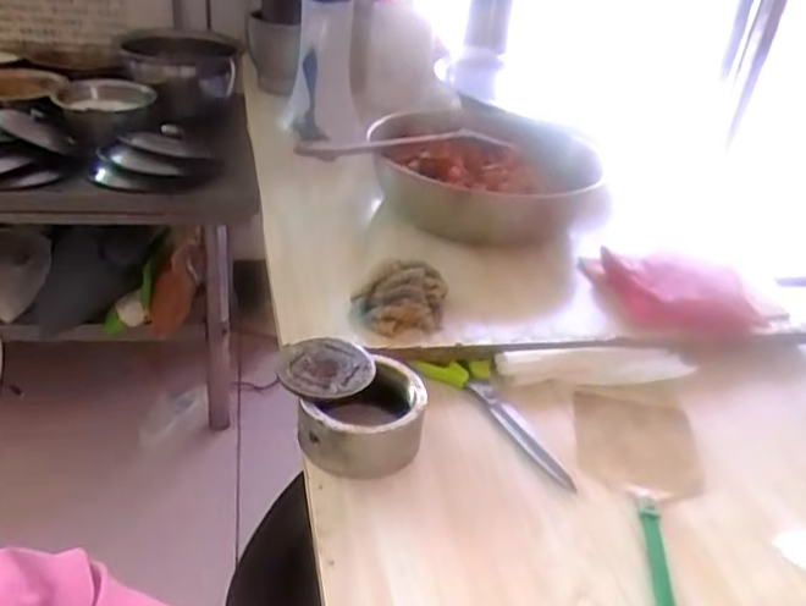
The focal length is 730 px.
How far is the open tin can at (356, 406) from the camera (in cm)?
62.7
